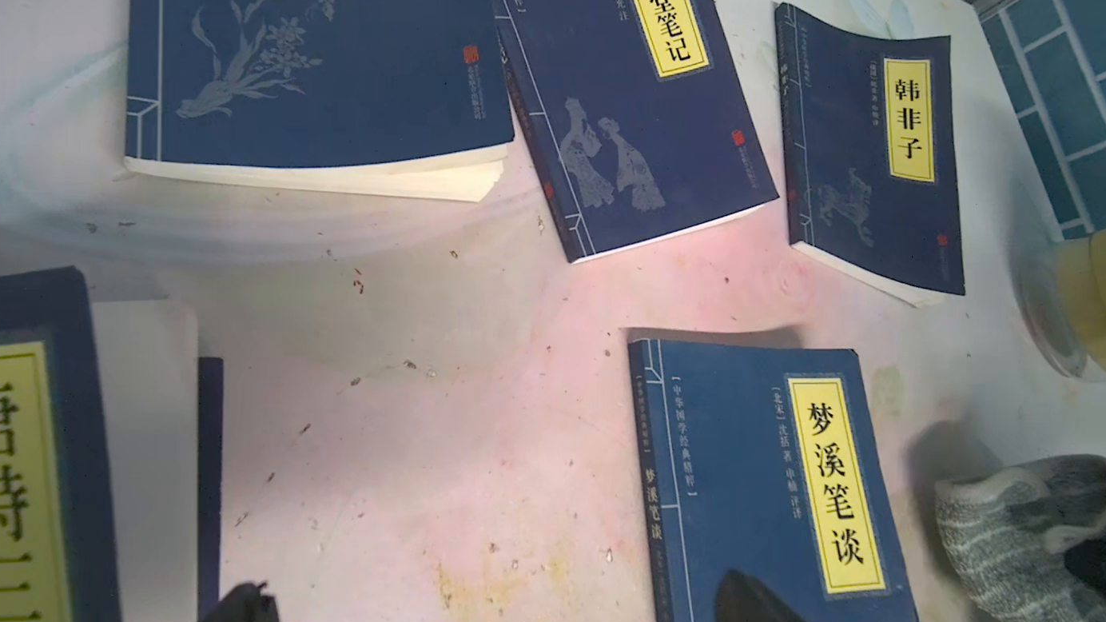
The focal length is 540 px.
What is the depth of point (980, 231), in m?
0.438
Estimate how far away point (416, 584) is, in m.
0.182
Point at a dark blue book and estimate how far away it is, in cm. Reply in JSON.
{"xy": [872, 183], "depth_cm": 35.8}
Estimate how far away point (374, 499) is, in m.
0.183
